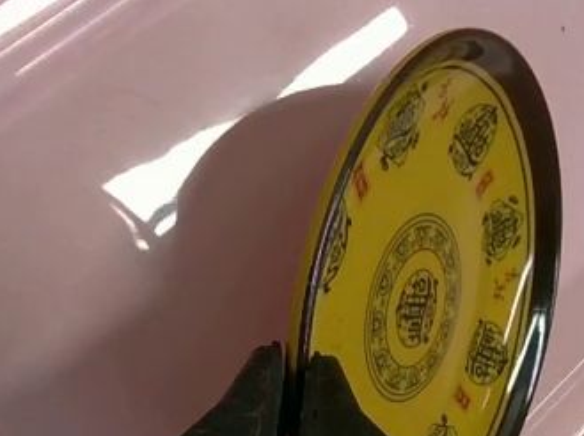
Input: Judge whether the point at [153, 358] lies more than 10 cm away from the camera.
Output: yes
